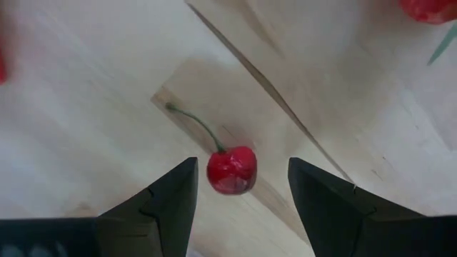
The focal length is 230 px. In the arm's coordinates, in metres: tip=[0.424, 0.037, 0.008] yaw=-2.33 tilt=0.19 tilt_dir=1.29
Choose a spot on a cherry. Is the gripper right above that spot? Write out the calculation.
Cherry: at (231, 170)
Spot straight below the gripper: (250, 168)
Offset right in the picture: about -0.008 m
Offset up in the picture: about 0.002 m
Picture right, in the arm's axes = (cos(yaw), sin(yaw)) = (cos(-2.33), sin(-2.33)) = (-0.688, -0.725)
Picture up, in the arm's axes = (-sin(yaw), cos(yaw)) = (0.725, -0.688)
Move = offset right * picture right + offset up * picture up = -0.008 * (-0.688, -0.725) + 0.002 * (0.725, -0.688) = (0.007, 0.004) m
New position = tip + move = (0.424, 0.037) + (0.007, 0.004) = (0.431, 0.041) m
Distance to move = sqrt(0.007^2 + 0.004^2) = 0.008 m
Lined up (within 0.02 m)? 0.008 < 0.02, so yes
